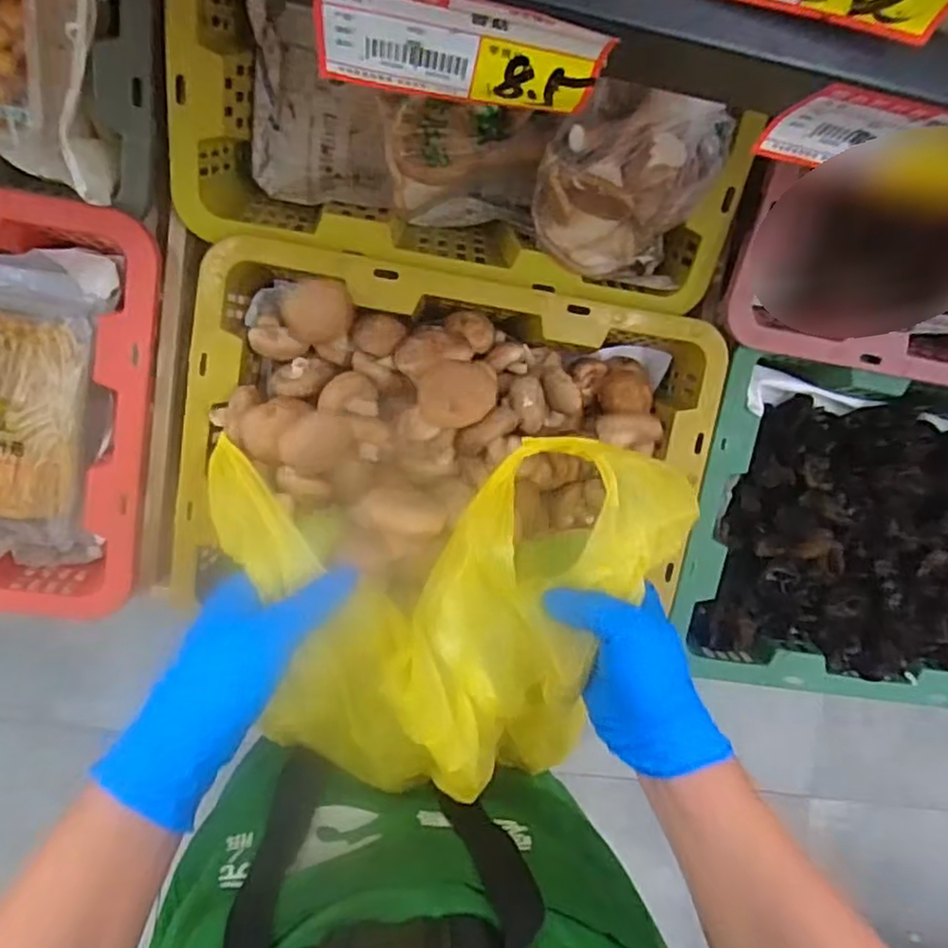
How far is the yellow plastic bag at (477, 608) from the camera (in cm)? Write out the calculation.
Edge pixels: (209, 513), (699, 513)
Actual size ≈ 30.7 cm
Size in pixels = 699 − 209 = 490 px
Focal length ≈ 690 px
Distance = focal length × actual size / size in pixels = 690 × 30.7 / 490 = 43.2 cm
